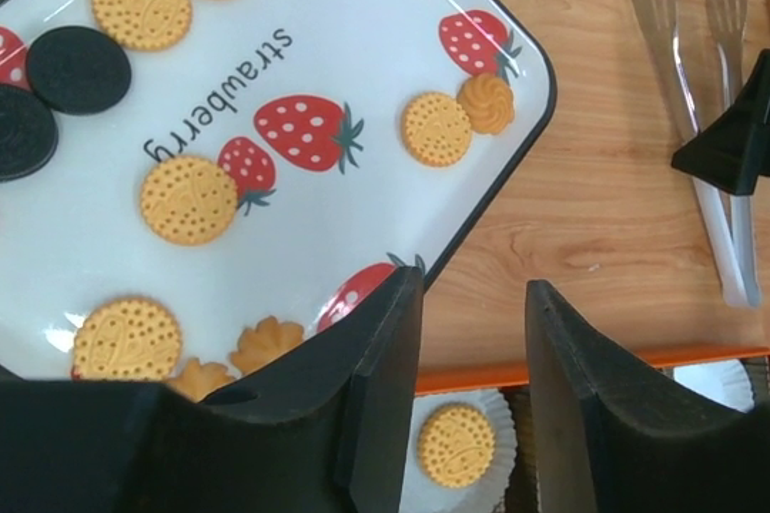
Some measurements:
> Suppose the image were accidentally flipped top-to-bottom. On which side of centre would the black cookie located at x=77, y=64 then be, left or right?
left
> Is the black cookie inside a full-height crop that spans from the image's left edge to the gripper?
yes
